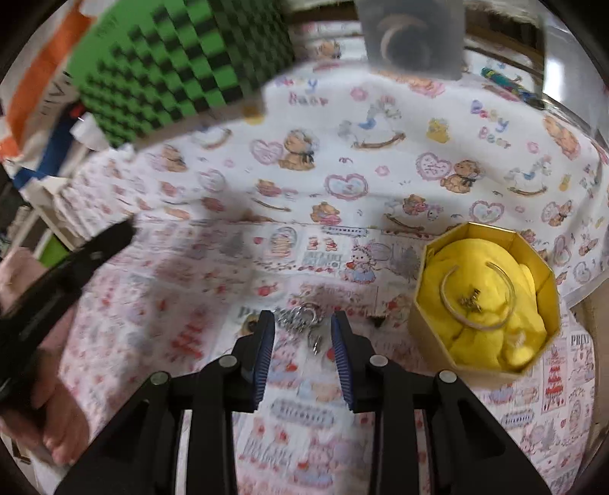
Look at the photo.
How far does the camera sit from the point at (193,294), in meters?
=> 0.208 meters
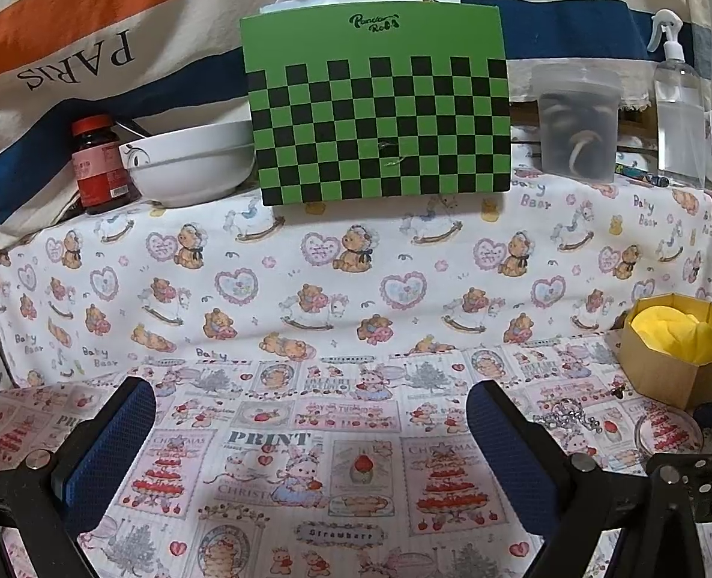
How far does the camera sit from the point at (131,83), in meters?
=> 0.259 meters
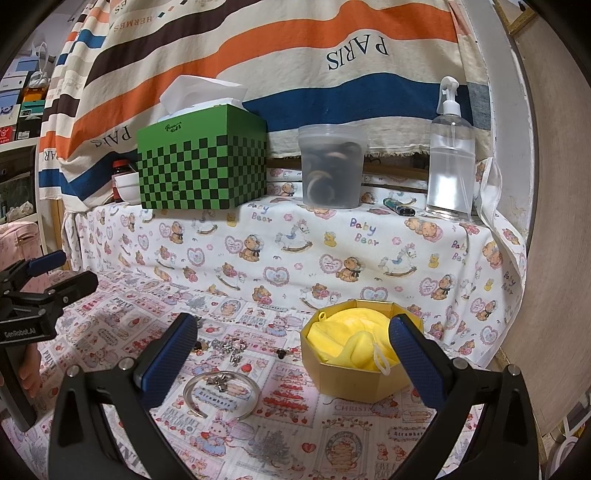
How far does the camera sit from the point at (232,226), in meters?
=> 0.291 meters
